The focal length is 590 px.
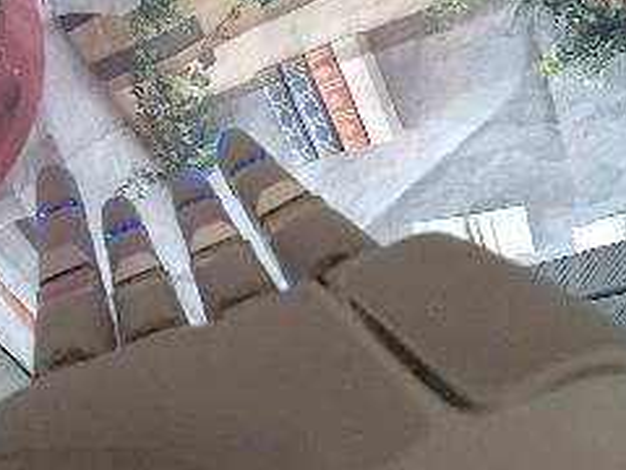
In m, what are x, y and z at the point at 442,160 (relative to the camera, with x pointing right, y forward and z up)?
(0.148, 0.806, 0.089)

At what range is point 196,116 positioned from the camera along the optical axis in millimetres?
763

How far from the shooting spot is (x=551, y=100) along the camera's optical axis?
29.40 inches

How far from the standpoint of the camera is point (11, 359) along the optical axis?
1.15 meters

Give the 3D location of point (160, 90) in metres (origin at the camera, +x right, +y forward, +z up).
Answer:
(-0.199, 0.737, 0.175)

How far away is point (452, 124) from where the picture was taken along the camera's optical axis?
30.41 inches

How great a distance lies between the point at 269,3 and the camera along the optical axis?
26.59 inches

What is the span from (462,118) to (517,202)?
0.14m

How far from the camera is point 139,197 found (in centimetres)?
90.8

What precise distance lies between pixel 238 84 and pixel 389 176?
0.23m

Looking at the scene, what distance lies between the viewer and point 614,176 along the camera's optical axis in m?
0.81

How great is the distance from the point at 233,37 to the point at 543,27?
0.33 m

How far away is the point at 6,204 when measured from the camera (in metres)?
0.88

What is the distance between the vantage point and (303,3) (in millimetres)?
677

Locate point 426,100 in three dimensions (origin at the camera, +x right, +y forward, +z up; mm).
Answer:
(123, 752, 149)
